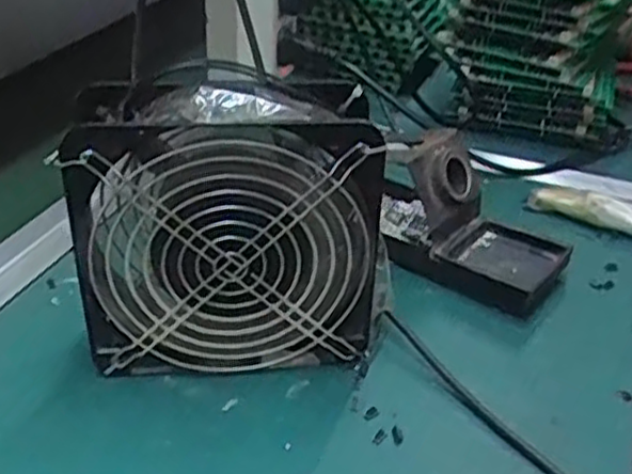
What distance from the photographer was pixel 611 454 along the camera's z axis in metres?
0.39

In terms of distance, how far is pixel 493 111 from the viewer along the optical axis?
2.171 ft

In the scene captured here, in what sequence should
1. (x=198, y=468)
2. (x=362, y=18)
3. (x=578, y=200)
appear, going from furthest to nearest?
(x=362, y=18) > (x=578, y=200) > (x=198, y=468)

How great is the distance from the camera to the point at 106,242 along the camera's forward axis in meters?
0.38

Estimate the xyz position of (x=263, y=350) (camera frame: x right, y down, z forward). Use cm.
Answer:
(-2.9, 6.2, 42.8)

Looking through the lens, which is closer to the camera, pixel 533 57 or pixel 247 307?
pixel 247 307

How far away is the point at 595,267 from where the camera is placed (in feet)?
1.71

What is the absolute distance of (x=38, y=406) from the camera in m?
0.41

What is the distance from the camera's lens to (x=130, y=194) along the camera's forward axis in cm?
36.3

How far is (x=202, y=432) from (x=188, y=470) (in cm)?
2.4

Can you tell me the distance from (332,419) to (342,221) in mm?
105

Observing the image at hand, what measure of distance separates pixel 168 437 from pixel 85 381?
0.200 ft

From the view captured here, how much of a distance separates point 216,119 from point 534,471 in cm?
22.8

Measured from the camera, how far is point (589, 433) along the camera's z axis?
403 mm

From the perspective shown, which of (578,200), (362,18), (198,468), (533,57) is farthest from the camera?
(362,18)

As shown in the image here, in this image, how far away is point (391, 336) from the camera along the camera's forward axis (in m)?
0.46

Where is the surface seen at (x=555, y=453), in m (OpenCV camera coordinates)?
(0.120, 0.109, 0.390)

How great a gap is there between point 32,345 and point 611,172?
0.45 m

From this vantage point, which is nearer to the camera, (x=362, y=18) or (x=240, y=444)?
(x=240, y=444)

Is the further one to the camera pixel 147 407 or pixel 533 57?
pixel 533 57

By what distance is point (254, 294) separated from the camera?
0.40m

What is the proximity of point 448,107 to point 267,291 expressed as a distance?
34.1 centimetres

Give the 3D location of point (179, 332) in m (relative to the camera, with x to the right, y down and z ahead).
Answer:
(-0.071, 0.050, 0.413)
